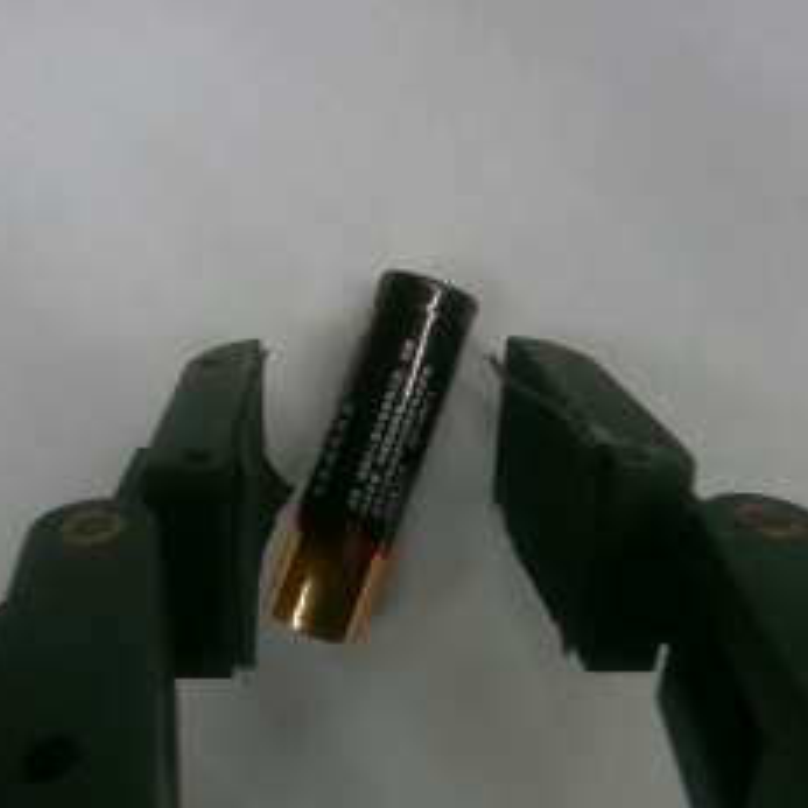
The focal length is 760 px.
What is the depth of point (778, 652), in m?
0.055
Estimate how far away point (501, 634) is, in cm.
11.1
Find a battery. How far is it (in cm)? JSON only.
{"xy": [393, 393], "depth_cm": 9.9}
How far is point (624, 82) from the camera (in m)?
0.110
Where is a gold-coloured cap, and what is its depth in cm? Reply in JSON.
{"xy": [330, 575], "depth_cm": 10.2}
